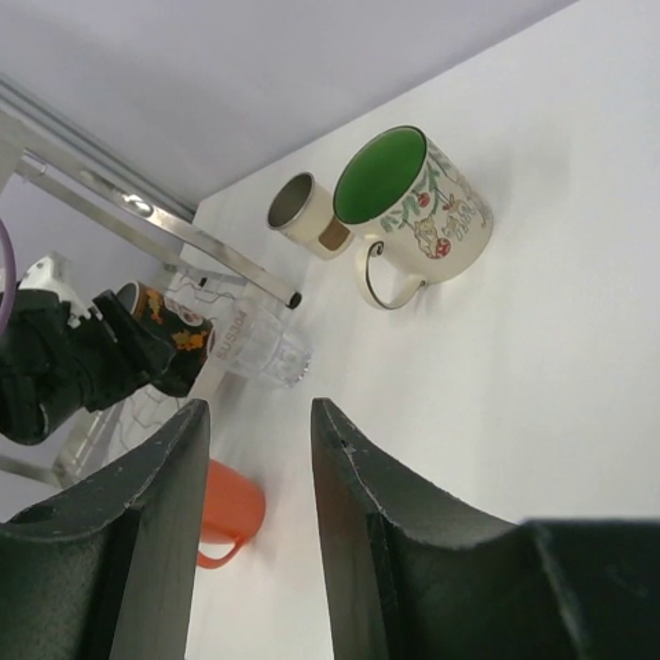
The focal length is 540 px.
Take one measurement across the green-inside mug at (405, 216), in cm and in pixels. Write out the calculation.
Real size ≈ 14.3 cm
Opposite edges: (365, 145), (442, 281)
Size in the image = √((442 - 365)² + (281 - 145)²) = 156 px
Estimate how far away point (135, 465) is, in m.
0.095
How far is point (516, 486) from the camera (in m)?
0.372
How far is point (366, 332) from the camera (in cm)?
55.3
